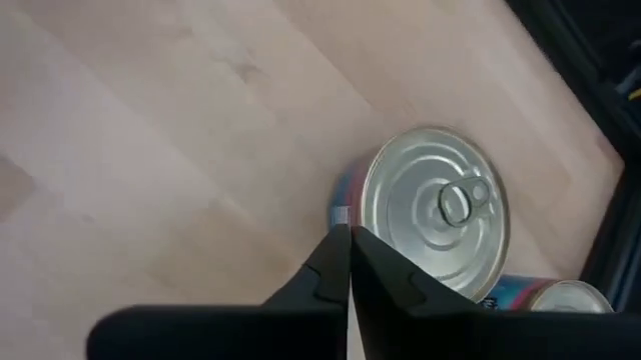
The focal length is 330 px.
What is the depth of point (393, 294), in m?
0.06
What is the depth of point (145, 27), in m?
0.15
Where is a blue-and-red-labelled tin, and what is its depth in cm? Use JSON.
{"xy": [522, 293], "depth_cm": 17.3}
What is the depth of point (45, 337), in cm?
12.1
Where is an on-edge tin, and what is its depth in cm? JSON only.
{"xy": [419, 190], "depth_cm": 16.1}
